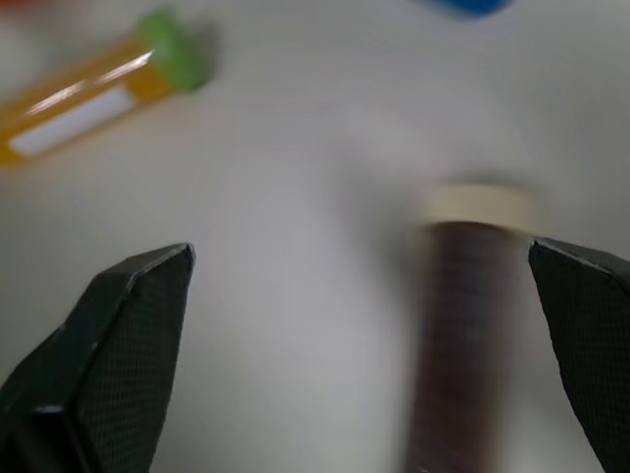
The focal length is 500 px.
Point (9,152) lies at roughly 22.0 cm from the camera.
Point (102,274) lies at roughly 7.4 cm from the camera.
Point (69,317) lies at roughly 6.6 cm from the camera.
